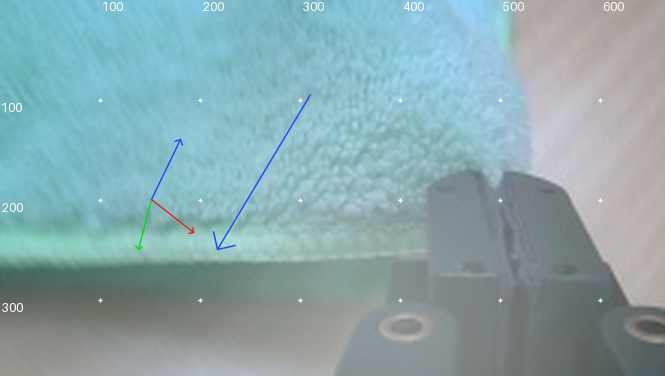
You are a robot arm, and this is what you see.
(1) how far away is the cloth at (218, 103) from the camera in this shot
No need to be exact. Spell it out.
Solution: Fifteen centimetres.
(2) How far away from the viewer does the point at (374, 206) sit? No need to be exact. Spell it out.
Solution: Twelve centimetres.
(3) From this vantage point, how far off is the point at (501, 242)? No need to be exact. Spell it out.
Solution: Nine centimetres.
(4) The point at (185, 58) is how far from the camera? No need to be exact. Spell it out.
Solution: Sixteen centimetres.
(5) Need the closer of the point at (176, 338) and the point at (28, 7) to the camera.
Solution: The point at (176, 338).
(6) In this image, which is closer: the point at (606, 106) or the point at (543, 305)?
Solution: The point at (543, 305).
